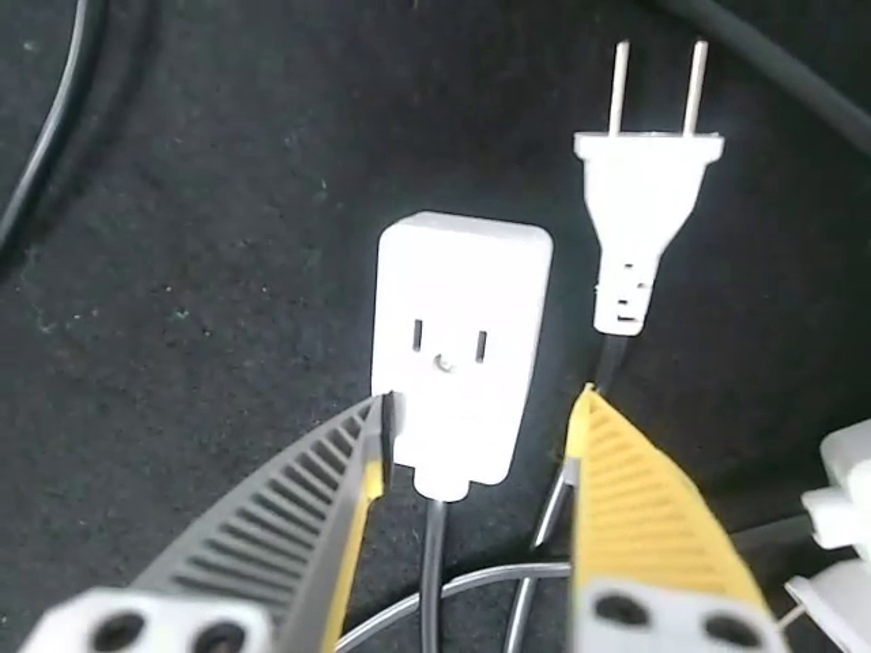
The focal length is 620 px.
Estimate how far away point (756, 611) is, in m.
0.070
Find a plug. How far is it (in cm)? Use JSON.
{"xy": [460, 291], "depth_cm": 10.8}
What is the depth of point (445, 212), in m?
0.123
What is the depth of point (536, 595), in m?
0.152
